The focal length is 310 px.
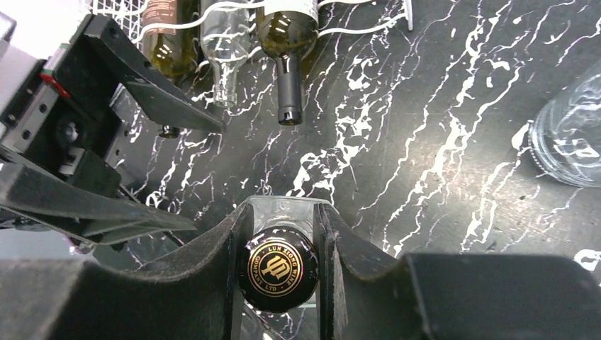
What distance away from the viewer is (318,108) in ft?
1.281

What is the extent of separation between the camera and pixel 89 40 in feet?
0.686

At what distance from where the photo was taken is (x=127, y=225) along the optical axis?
22.3 cm

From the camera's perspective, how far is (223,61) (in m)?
0.395

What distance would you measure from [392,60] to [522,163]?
0.176 m

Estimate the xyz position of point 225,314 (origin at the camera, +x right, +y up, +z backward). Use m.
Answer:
(-0.023, -0.042, -0.092)

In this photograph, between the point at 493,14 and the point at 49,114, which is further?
the point at 493,14

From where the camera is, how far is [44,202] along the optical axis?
0.567 ft

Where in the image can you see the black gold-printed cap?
(278,268)

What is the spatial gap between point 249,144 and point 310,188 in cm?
11.0

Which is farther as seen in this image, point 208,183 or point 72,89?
point 208,183

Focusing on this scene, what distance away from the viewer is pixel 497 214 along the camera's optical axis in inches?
12.01

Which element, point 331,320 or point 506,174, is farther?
point 506,174

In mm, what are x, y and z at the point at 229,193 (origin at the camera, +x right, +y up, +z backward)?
(-99, -28, -431)

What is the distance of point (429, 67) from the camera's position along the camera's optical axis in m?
0.343

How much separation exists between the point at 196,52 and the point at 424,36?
0.308 m

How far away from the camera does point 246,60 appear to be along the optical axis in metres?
0.421

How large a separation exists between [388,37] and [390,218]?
0.701 feet
